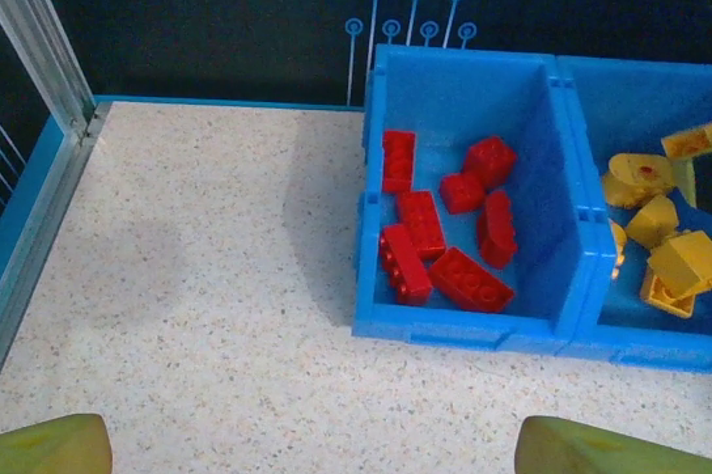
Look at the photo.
Relative to the jaws, the side-to-side position of the yellow brick located at [686, 262] is 28.6 centimeters to the right.
The axial distance from the jaws to the yellow brick located at [686, 262] is 27.8 centimeters.
